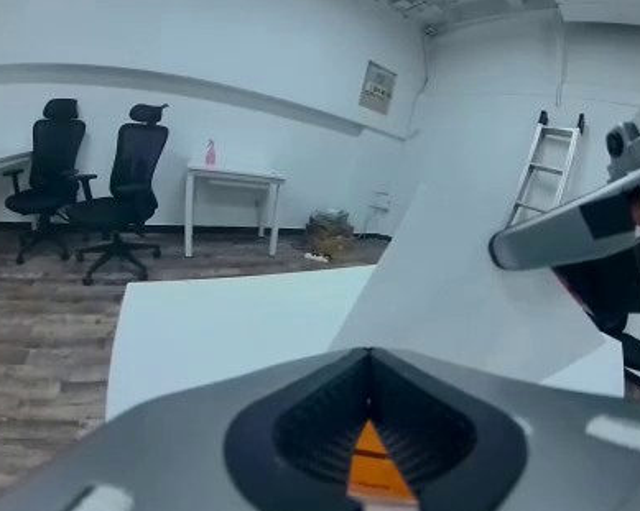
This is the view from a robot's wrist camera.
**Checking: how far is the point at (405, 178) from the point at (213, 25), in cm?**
about 235 cm

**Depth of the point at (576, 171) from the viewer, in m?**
about 1.18 m

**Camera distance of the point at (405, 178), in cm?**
about 262 cm

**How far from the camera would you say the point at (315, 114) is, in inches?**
about 83 in

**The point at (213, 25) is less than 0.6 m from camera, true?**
no

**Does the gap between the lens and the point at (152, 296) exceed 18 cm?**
yes

